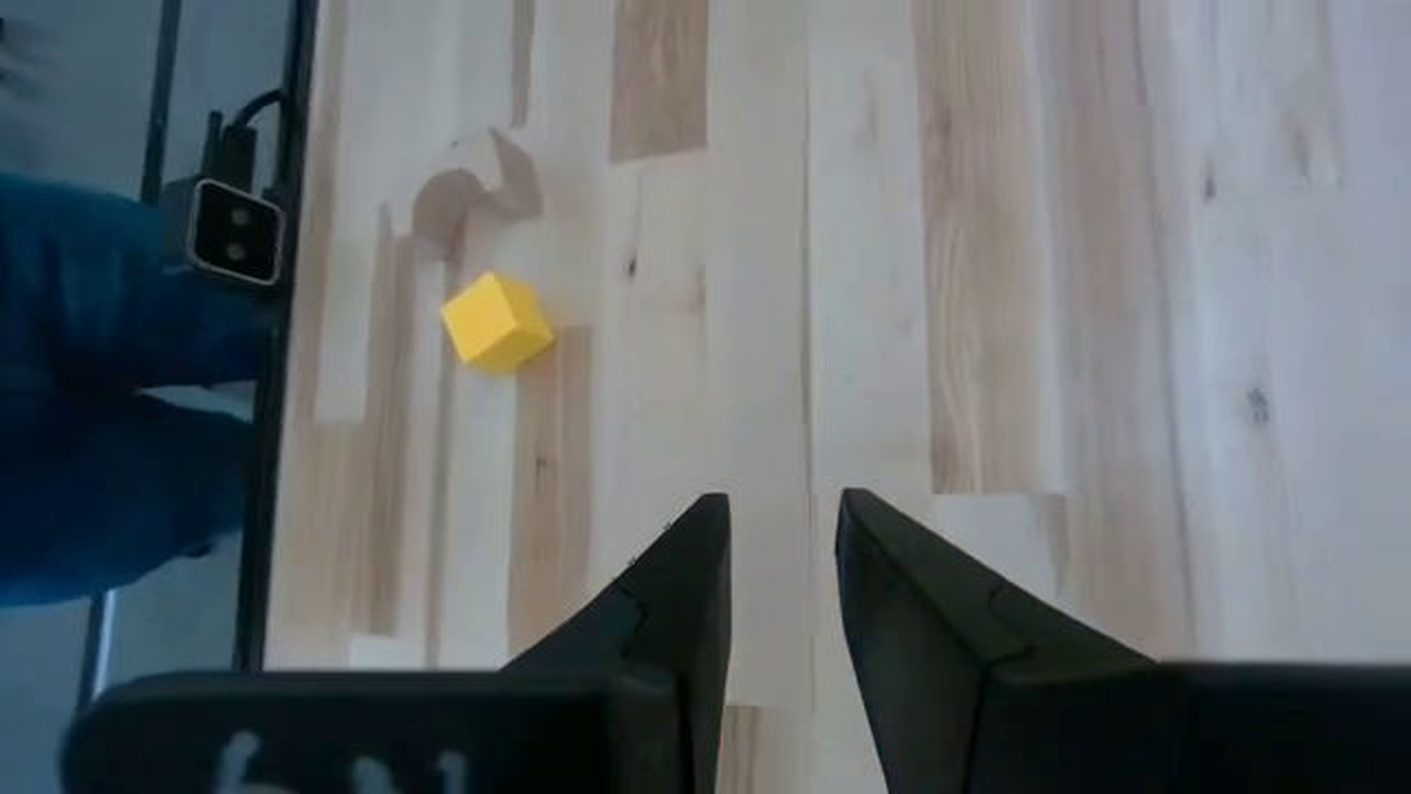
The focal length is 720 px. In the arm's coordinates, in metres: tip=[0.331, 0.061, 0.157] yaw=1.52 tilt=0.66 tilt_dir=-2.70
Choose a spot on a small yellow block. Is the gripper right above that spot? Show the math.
Small yellow block: at (492, 316)
Where the gripper would land: (899, 544)
Gap right in the image: about -0.155 m
Gap up in the image: about 0.092 m
Image right, in the arm's axes = (cos(yaw), sin(yaw)) = (cos(1.52), sin(1.52)) = (0.051, 0.999)
Image up, in the arm's axes = (-sin(yaw), cos(yaw)) = (-0.999, 0.051)
Move = gap right * image right + gap up * image up = -0.155 * (0.051, 0.999) + 0.092 * (-0.999, 0.051) = (-0.100, -0.150) m
Goal = tip + move = (0.331, 0.061) + (-0.100, -0.150) = (0.231, -0.089) m
Distance to move = sqrt((-0.100)^2 + (-0.150)^2) = 0.180 m
Lined up (within 0.02 m)? 0.180 >= 0.02, so no
